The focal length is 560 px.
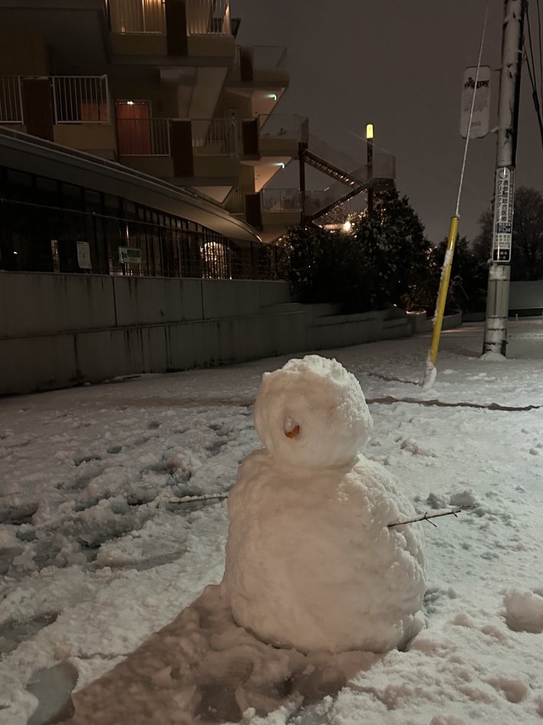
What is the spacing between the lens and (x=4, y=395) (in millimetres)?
8904

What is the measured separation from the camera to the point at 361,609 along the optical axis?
7.28ft

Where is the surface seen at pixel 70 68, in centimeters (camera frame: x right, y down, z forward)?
(-633, -918, 1785)

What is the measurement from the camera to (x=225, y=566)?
2.61 metres

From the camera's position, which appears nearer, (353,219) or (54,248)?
(54,248)

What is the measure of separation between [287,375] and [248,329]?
11958 millimetres

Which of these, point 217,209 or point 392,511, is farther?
point 217,209

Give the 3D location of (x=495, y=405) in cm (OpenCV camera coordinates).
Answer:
(287, 55, 719)

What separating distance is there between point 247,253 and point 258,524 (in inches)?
656

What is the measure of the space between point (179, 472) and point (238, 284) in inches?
401

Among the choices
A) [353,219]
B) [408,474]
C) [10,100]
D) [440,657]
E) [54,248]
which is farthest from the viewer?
[353,219]

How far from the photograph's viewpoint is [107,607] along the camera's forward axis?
2.75 m

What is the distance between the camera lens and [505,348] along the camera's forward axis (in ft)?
38.6

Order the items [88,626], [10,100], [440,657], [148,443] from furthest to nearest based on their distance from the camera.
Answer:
[10,100] > [148,443] > [88,626] > [440,657]

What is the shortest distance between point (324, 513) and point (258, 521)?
286 millimetres

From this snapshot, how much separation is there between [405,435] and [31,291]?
267 inches

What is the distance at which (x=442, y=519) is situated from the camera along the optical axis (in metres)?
3.71

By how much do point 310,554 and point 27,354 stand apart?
26.8 feet

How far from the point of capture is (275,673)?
213cm

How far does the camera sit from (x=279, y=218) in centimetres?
3034

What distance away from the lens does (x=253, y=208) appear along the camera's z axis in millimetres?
29612

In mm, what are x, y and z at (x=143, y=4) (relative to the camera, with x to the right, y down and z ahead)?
(-4063, -11263, 18103)

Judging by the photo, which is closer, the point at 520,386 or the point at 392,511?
the point at 392,511
